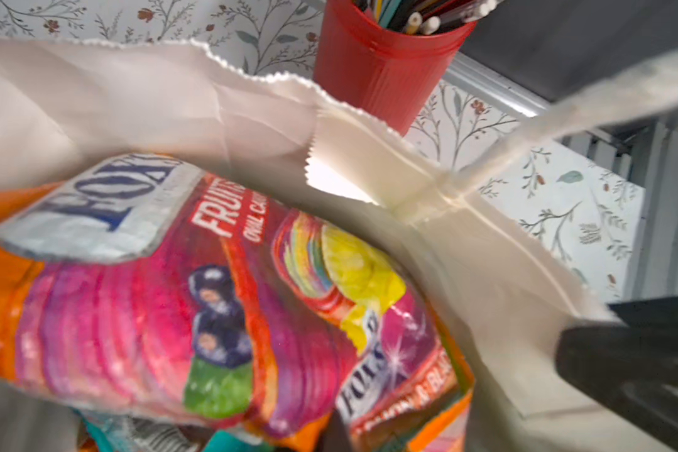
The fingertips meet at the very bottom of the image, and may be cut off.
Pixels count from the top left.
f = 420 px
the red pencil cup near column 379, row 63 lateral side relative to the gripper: right
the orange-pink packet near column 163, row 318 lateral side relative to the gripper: left
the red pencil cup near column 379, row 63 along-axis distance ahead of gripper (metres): 0.235
